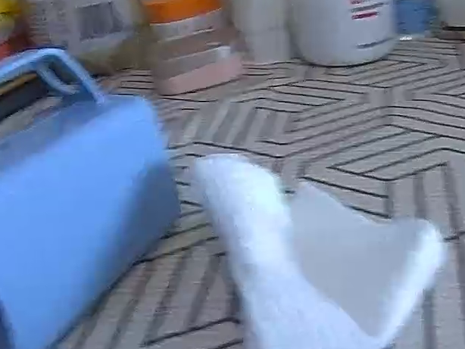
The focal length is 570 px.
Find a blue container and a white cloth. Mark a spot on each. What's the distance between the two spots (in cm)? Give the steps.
Blue container: at (25, 227), depth ≈ 18.8 cm
White cloth: at (328, 282), depth ≈ 17.6 cm
Difference across the image ≈ 10.4 cm
Depth difference = 18.8 − 17.6 = 1.2 cm
Straight-line distance = √(difference across the image² + depth difference²) = √(10.4² + 1.2²) = 10.5 cm
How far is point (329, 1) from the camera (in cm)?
35.5
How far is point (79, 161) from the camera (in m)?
0.203
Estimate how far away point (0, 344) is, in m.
0.201
